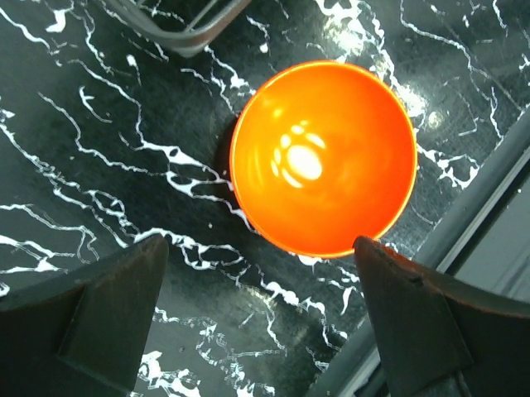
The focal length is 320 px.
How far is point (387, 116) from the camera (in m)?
0.20
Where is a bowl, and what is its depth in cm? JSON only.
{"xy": [323, 157], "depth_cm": 21.7}
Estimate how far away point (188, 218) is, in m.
0.23
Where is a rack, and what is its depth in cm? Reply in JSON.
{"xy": [187, 30], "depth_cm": 21.6}
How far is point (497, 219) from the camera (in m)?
0.27
